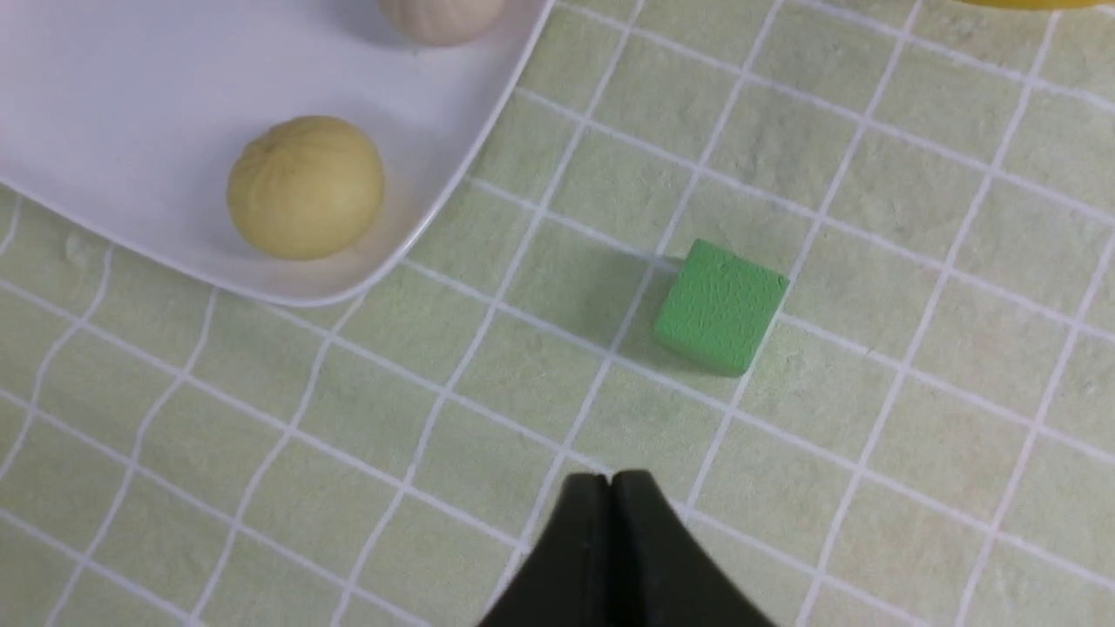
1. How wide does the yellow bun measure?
2.2 inches.
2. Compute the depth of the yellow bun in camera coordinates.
10.7 inches.
